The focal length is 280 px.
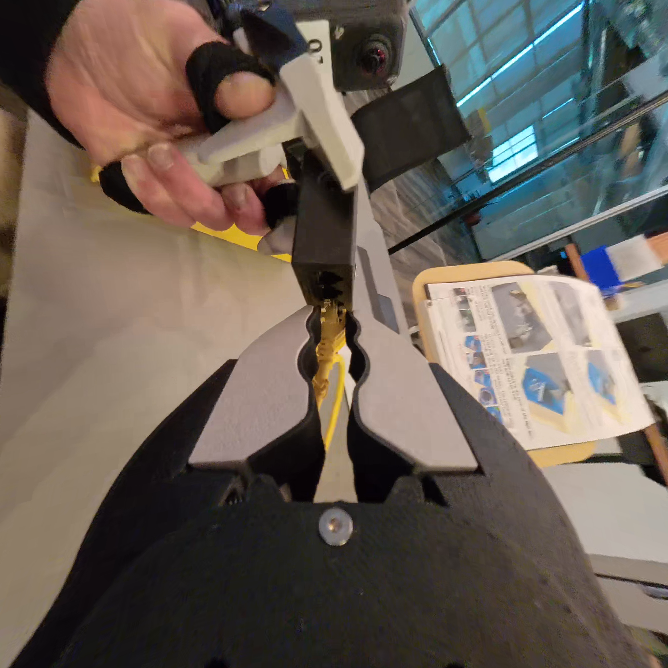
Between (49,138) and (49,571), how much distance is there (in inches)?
15.24

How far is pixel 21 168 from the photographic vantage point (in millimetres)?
281

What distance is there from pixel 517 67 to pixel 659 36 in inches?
86.08

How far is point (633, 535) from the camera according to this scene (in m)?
3.221

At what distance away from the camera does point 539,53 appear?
461.0 cm

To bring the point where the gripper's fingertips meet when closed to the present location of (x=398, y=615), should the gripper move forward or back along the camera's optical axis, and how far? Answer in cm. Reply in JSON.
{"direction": "back", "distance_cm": 10.3}

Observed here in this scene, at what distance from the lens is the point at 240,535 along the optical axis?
0.157ft

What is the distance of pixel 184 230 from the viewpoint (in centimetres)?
36.7

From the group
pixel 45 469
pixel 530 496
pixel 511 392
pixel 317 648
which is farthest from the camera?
pixel 511 392

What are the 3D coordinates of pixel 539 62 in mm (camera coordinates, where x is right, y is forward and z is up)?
(3462, 4715, 4569)

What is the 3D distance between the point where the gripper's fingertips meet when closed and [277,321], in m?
0.311

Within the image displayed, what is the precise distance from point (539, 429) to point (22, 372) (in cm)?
60.3

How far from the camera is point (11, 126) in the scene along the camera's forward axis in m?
0.281

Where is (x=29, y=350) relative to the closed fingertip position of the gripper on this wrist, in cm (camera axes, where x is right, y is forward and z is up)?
(-24.7, 8.4, -2.4)

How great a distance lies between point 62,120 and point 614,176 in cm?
605.7

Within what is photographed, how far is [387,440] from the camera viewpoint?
6.8 cm

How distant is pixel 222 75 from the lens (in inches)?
4.31

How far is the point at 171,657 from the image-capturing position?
0.120 feet

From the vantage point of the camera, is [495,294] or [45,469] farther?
[495,294]

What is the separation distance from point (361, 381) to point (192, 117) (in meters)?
0.173

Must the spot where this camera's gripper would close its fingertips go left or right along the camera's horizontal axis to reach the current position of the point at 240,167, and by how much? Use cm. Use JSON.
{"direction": "left", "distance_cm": 5.5}

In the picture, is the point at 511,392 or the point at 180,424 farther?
the point at 511,392

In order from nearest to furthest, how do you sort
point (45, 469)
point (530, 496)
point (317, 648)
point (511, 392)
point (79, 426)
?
point (317, 648) → point (530, 496) → point (45, 469) → point (79, 426) → point (511, 392)

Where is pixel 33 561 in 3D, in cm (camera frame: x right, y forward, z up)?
(-21.0, 19.6, -15.9)

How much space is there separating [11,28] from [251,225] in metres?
0.131

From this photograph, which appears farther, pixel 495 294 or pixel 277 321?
pixel 495 294

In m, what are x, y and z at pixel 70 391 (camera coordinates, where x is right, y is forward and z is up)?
(-0.224, 0.238, -0.049)
